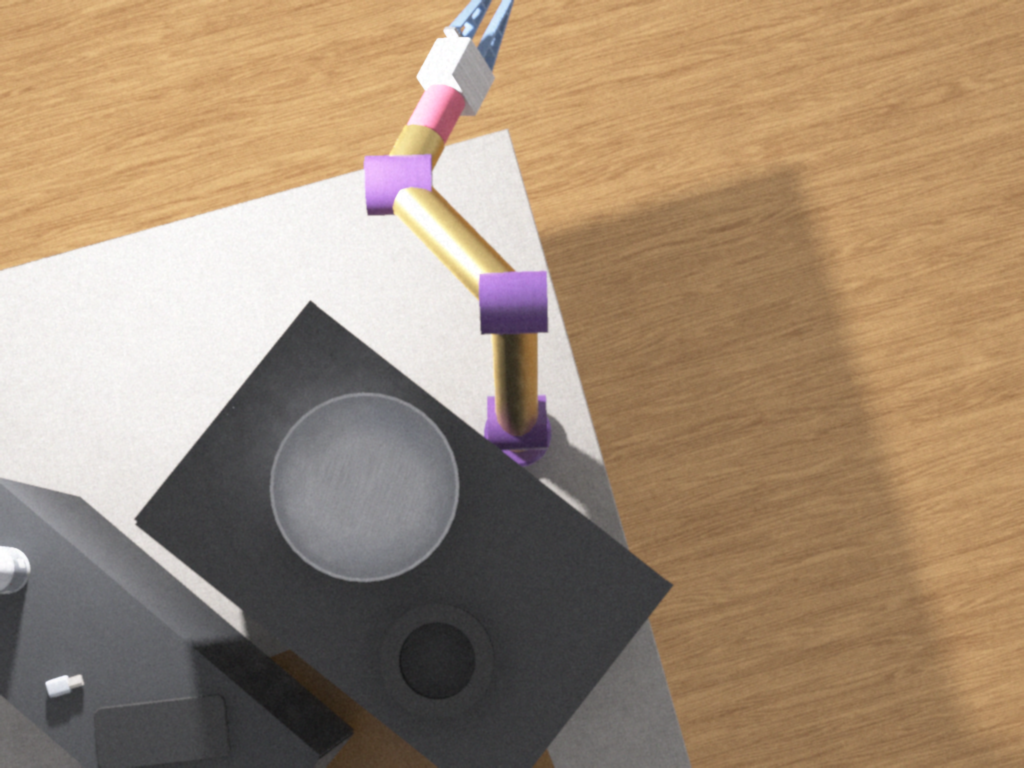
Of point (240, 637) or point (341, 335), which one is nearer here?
point (341, 335)

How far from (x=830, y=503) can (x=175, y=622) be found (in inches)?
59.84

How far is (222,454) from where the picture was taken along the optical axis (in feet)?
7.192

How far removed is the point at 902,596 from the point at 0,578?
1821mm

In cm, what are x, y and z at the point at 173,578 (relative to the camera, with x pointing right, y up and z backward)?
(-45.0, -25.8, -285.6)

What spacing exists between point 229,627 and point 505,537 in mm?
767

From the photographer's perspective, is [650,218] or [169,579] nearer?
[169,579]

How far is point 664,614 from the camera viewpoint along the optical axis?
365.2 centimetres

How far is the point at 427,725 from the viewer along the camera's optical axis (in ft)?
7.098

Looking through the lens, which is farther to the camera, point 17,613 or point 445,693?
point 17,613

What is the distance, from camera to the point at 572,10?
12.335ft

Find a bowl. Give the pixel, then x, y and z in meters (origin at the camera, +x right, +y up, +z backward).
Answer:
(364, 487), at (-0.150, -0.105, -2.184)

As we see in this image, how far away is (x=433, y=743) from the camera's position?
2161 mm

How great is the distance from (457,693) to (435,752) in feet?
0.257

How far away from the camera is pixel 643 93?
12.283ft

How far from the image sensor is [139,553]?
2.819 meters

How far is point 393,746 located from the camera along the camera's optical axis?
2.862m

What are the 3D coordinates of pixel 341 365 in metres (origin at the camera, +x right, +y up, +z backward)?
(-0.174, 0.019, -2.201)
